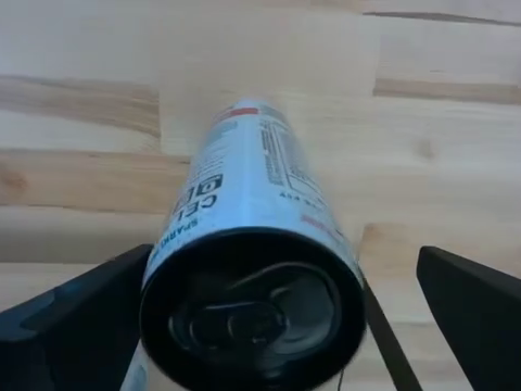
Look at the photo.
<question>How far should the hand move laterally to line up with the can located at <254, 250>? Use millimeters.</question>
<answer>11 millimeters to the left</answer>
